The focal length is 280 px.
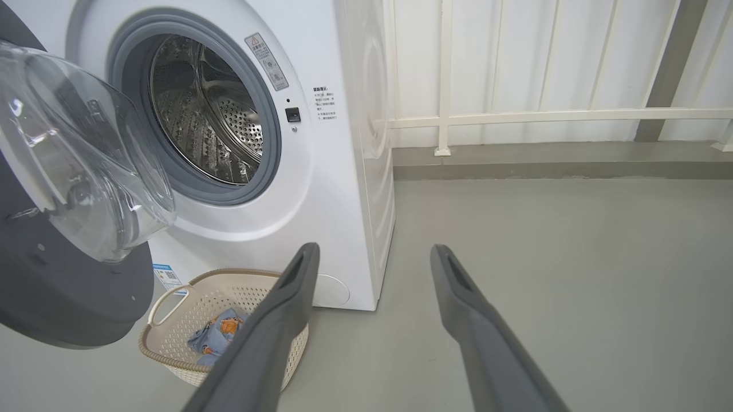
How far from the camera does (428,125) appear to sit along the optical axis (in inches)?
45.41

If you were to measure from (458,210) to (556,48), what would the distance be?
0.654 m

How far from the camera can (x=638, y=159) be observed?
964 mm

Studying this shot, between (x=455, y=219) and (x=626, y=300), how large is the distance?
0.452 metres

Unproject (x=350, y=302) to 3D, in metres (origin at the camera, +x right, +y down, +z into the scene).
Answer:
(-0.029, 0.209, 0.611)

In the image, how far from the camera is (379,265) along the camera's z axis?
2.075ft

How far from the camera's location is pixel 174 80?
1.821ft

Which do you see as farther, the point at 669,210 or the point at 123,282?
the point at 669,210

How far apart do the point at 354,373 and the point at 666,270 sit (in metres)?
0.740

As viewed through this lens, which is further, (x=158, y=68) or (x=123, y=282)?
(x=158, y=68)

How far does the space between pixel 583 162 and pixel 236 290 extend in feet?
3.938

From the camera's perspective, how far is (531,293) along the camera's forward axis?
24.50 inches

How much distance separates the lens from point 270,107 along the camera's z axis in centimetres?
43.9

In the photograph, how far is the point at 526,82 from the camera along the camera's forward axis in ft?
3.386

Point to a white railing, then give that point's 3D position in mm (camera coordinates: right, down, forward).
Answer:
(544, 117), at (677, -335, 1044)

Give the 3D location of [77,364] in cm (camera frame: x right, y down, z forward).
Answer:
(-65.0, 35.9, 60.8)

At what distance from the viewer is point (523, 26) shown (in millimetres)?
947

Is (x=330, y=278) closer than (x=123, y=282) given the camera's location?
No

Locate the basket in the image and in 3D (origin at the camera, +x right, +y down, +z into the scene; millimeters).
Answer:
[234,273], at (-285, 150, 624)
